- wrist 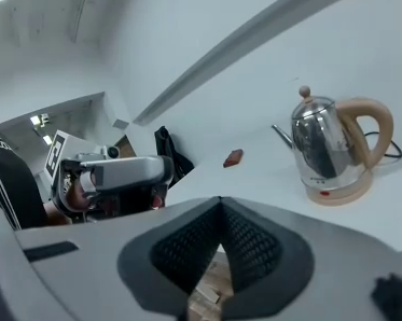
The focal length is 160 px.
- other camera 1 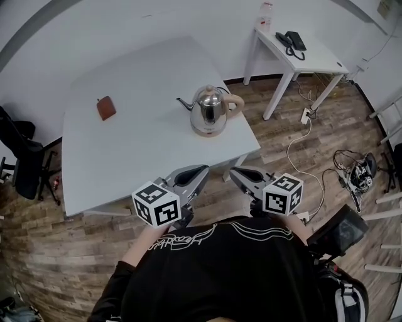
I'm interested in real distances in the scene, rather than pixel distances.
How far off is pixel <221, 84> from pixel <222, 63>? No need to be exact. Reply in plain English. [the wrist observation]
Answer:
Straight-line distance, pixel <222, 63> to pixel <221, 84>: 18 cm.
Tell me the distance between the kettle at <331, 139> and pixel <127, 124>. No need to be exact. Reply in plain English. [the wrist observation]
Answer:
The distance from the kettle at <331, 139> to pixel <127, 124> is 258 cm.
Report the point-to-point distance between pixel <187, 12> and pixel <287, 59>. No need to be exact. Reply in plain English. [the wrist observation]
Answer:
Pixel <187, 12> and pixel <287, 59> sit about 88 cm from each other.
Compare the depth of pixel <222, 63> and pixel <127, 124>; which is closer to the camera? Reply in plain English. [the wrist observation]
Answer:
Between pixel <127, 124> and pixel <222, 63>, the nearer to the camera turns out to be pixel <222, 63>.
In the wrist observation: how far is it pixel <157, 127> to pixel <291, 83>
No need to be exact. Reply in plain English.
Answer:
The estimated distance from pixel <291, 83> to pixel <157, 127> is 173 cm.
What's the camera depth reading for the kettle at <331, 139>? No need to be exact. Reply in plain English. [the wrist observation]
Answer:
The distance from the camera to the kettle at <331, 139> comes out to 23 cm.
